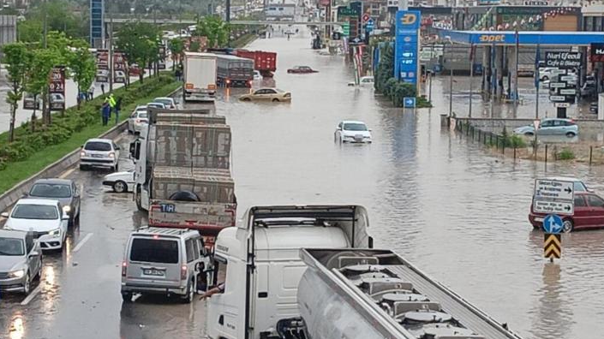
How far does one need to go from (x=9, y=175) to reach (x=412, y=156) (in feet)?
57.7

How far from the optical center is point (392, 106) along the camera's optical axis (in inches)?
3130

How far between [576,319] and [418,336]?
12702 mm

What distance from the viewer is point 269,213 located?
56.5 feet

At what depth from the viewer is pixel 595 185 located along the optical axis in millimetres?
43440

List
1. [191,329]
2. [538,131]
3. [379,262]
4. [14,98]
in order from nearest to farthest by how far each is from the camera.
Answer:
[379,262] → [191,329] → [14,98] → [538,131]

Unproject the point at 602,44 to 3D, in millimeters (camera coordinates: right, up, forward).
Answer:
(15923, 6646, 70076)

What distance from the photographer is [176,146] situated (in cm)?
3450

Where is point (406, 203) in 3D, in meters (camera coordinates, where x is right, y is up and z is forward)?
(3.07, -0.99, 38.84)

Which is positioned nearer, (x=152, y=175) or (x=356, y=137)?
(x=152, y=175)

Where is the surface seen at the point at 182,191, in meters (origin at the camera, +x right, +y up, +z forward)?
(-2.81, -0.51, 31.01)

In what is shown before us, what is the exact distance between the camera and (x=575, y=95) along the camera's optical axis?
6788 centimetres

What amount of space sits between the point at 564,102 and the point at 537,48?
1151cm

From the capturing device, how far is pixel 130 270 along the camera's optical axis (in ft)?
78.1

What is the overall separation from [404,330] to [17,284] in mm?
13701

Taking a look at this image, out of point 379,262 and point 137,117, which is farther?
point 137,117

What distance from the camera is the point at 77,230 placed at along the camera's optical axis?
108 ft

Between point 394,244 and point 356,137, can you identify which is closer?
point 394,244

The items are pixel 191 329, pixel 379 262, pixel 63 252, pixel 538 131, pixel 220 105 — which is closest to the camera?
pixel 379 262

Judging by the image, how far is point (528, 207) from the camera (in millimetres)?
38188

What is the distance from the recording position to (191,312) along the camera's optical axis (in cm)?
2354

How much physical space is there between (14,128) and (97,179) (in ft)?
34.1

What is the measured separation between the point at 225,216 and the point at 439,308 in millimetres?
16018
